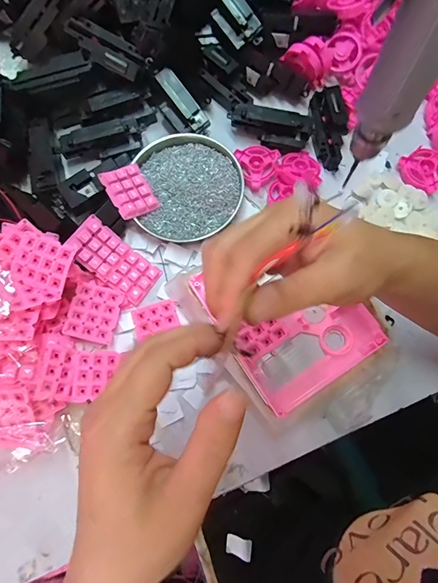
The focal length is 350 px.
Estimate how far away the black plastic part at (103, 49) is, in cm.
40.5
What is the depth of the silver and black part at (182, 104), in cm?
40.9
